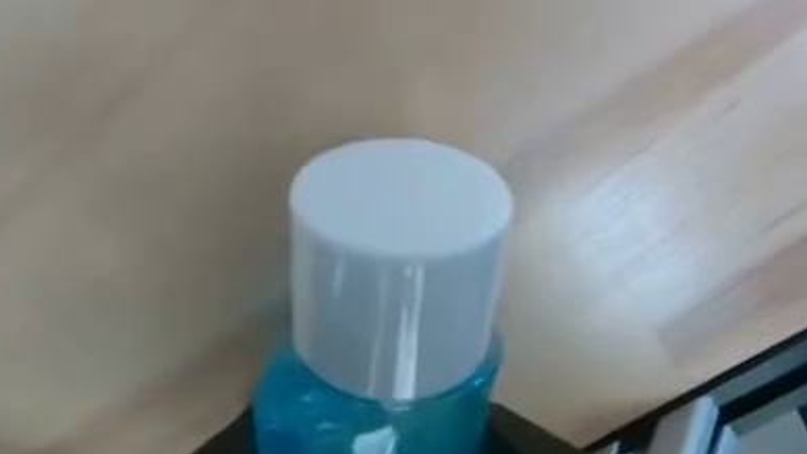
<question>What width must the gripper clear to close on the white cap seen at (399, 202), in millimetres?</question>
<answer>22 millimeters</answer>
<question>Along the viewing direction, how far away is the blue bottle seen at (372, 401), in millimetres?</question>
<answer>77 millimeters</answer>
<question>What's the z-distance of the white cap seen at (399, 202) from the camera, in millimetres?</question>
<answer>69 millimeters</answer>
